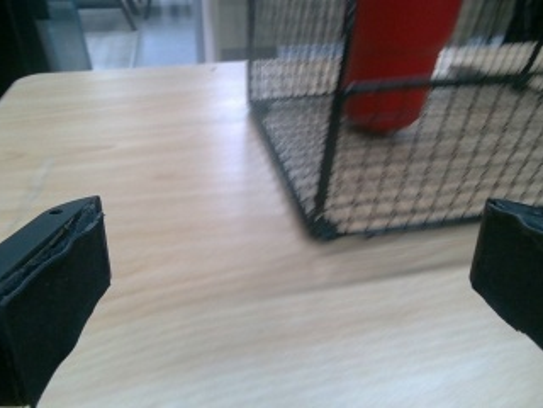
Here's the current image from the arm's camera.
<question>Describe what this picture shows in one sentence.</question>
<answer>A slightly blurry view between two dark gripper fingers shows a light wood-grain table with a black wire mesh basket on it and a red object inside or behind the mesh.</answer>
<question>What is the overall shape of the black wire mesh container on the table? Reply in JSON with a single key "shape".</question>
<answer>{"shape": "rectangular box"}</answer>
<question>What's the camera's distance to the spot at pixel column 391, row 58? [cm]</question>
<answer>27.5</answer>
